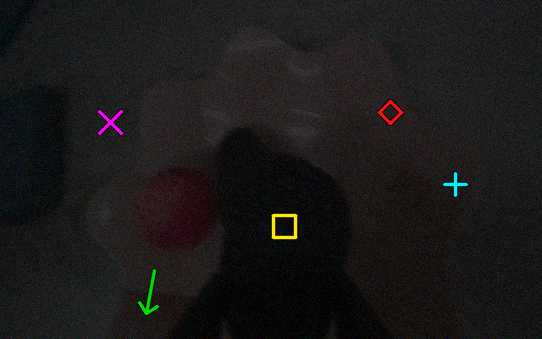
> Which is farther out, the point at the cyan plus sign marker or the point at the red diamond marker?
the point at the red diamond marker
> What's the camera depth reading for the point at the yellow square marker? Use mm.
77 millimeters
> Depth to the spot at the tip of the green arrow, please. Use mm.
161 millimeters
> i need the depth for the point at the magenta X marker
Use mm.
290 millimeters
